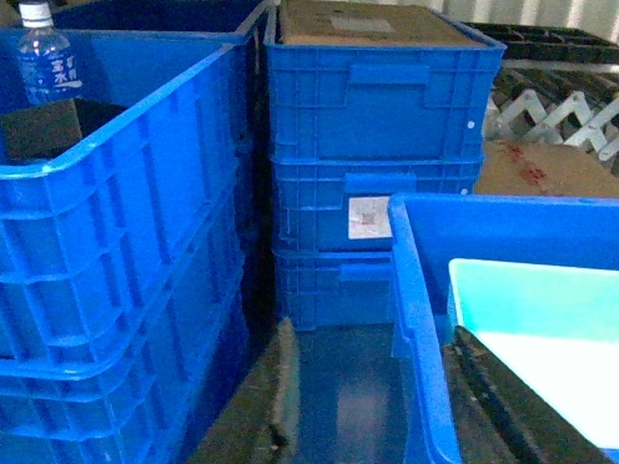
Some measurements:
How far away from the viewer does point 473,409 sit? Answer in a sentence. The camera sees point 473,409 at a depth of 89 mm.
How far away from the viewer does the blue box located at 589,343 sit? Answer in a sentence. The camera sees the blue box located at 589,343 at a depth of 595 mm.
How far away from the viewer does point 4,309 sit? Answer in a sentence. The camera sees point 4,309 at a depth of 345 mm.
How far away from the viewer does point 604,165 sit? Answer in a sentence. The camera sees point 604,165 at a depth of 1406 mm.
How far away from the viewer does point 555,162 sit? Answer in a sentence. The camera sees point 555,162 at a depth of 1068 mm.
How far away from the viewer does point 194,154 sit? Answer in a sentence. The camera sees point 194,154 at a depth of 543 mm.
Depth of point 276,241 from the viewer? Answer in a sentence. Point 276,241 is at a depth of 794 mm.
